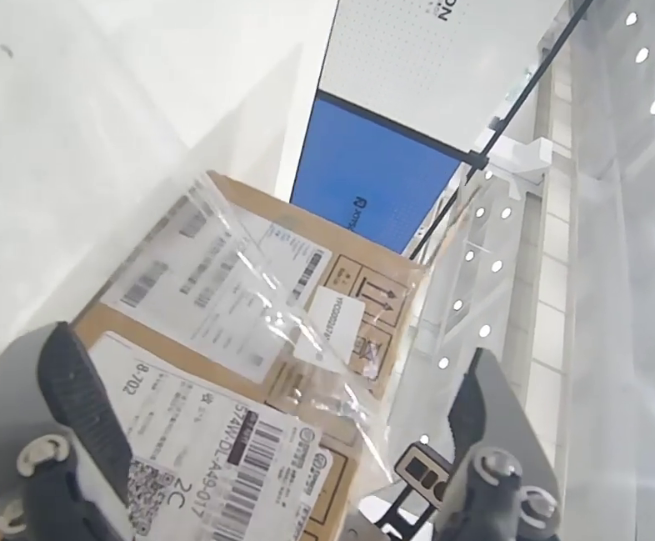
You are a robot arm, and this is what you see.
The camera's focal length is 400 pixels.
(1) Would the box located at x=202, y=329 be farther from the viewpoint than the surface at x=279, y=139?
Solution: no
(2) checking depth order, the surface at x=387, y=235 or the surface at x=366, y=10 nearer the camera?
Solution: the surface at x=366, y=10
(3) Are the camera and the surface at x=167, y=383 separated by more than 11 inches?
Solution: no
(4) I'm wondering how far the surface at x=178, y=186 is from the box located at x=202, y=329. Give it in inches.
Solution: about 3.8 inches
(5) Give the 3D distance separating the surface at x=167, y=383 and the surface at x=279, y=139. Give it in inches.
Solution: about 11.8 inches
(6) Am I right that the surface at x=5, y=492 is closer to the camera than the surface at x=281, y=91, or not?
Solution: yes
